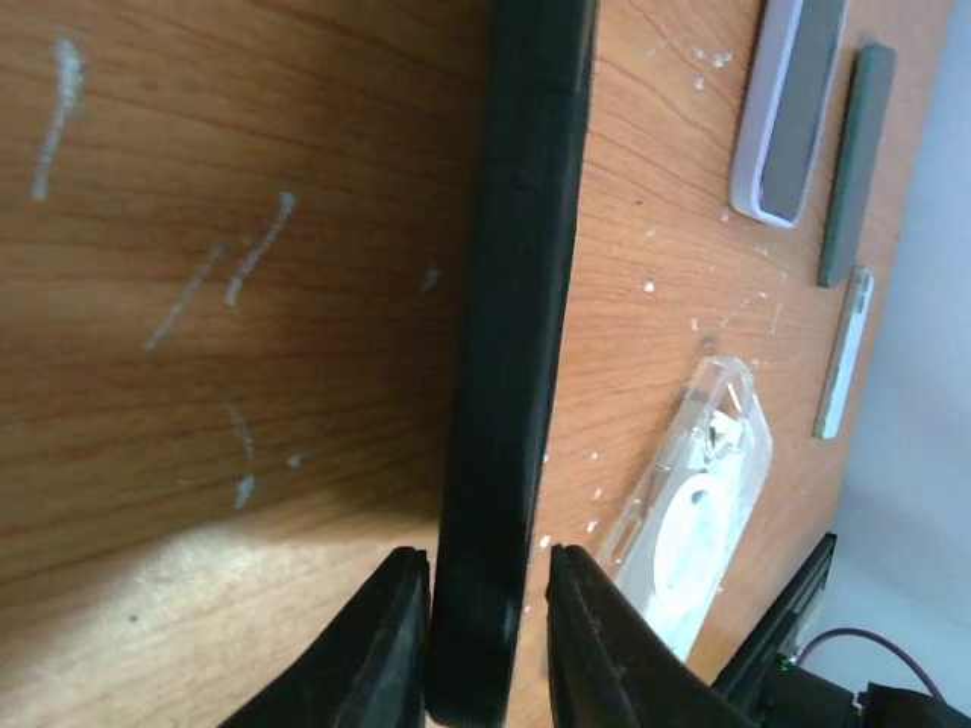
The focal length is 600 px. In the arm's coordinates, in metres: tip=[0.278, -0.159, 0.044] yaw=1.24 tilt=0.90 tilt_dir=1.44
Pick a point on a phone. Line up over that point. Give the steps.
Phone: at (800, 38)
Going straight down, the gripper lands at: (488, 583)
Gap right in the picture ≈ 0.214 m
Gap up in the picture ≈ 0.118 m
Picture right, in the arm's axes = (cos(yaw), sin(yaw)) = (cos(1.24), sin(1.24)) = (0.325, 0.946)
Picture up, in the arm's axes = (-sin(yaw), cos(yaw)) = (-0.946, 0.325)
Move = gap right * picture right + gap up * picture up = 0.214 * (0.325, 0.946) + 0.118 * (-0.946, 0.325) = (-0.042, 0.241) m
Goal = tip + move = (0.278, -0.159) + (-0.042, 0.241) = (0.236, 0.082) m
Length of the move = sqrt((-0.042)^2 + 0.241^2) = 0.245 m
Lined up to begin with (within 0.02 m)? 0.245 >= 0.02, so no
